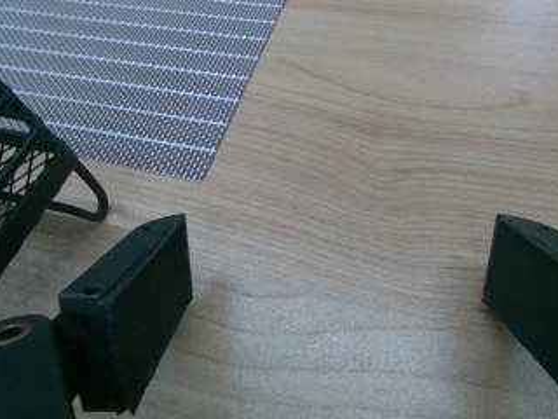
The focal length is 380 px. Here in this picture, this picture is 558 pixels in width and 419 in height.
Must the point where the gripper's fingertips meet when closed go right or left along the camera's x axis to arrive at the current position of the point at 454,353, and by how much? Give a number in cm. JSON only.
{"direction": "right", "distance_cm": 2.8}

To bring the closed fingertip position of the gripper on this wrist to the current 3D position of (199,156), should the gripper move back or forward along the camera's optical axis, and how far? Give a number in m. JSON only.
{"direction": "forward", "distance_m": 0.024}

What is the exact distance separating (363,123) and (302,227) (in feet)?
0.158

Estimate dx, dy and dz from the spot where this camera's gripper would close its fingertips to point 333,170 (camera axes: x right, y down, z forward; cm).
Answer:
(0.2, -2.0, 1.6)

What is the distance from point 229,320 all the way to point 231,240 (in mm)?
25

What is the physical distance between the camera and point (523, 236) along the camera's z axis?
7.1cm

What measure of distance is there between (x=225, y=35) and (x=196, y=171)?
75 millimetres

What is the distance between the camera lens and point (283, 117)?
0.142 metres

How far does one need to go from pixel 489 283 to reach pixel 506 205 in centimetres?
3.2

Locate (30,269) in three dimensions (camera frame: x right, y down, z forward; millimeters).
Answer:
(-75, 18, 119)

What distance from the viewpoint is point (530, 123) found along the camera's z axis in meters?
0.130

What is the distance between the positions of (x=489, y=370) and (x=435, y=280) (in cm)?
2.6

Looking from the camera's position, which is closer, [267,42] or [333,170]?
[333,170]

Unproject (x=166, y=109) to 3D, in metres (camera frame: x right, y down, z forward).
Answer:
(-0.043, -0.039, 0.149)

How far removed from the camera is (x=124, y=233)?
0.403ft

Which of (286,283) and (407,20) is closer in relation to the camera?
(286,283)

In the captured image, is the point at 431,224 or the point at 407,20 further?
the point at 407,20

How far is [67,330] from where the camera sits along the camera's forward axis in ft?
0.203

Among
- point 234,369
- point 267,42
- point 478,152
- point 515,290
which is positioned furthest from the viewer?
point 267,42

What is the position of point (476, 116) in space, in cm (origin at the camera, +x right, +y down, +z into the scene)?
(7.3, -3.4, 13.4)

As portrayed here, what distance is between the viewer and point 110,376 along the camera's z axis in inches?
2.48

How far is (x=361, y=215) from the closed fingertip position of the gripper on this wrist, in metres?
0.012

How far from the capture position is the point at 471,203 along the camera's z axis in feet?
0.381

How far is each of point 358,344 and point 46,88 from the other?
158mm

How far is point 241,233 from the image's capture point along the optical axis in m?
0.119

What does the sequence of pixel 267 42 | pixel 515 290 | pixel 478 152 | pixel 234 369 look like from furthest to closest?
pixel 267 42
pixel 478 152
pixel 234 369
pixel 515 290

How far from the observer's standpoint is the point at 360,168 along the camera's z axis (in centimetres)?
12.7
